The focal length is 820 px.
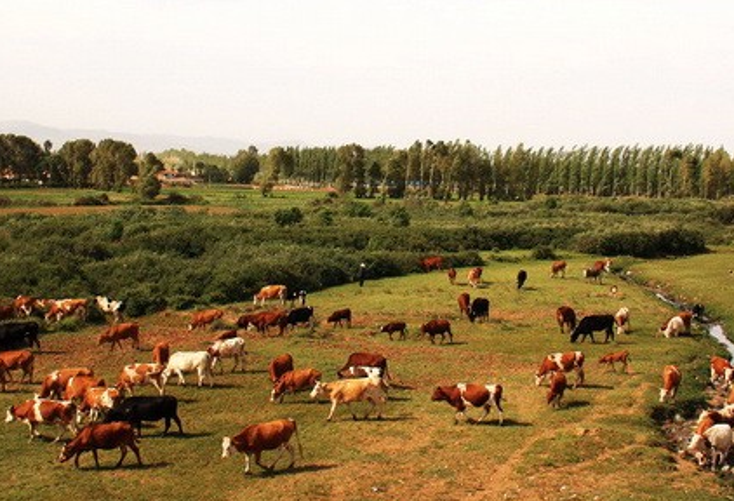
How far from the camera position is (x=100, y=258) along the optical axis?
175 feet

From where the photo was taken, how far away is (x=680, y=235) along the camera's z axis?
70248 millimetres

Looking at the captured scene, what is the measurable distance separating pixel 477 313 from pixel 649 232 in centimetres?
3475

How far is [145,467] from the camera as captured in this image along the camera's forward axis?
19.4m

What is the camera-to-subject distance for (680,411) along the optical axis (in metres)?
25.0

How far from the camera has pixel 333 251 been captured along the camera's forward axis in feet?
184

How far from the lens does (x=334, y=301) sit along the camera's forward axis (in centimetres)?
4493

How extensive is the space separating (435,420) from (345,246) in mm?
40354

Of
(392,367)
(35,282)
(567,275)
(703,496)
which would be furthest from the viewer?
(567,275)

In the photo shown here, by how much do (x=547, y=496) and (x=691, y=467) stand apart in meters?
4.54

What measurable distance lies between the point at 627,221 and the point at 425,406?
60969 millimetres

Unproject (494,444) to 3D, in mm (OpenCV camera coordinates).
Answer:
(3269, 4985, 21310)

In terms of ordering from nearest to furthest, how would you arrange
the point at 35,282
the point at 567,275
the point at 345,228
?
the point at 35,282 < the point at 567,275 < the point at 345,228

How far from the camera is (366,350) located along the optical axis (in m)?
32.8

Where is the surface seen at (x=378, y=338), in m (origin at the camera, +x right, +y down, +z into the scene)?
(0.46, 3.75, 35.12)

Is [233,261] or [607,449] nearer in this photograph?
[607,449]

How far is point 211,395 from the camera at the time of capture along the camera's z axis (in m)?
25.9

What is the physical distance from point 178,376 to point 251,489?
995cm

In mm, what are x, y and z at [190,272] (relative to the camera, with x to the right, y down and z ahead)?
(-10361, 1281, 47690)

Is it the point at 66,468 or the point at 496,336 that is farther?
the point at 496,336

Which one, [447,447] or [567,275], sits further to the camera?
[567,275]

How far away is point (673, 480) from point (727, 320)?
23827 mm

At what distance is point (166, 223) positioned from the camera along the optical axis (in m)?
66.4
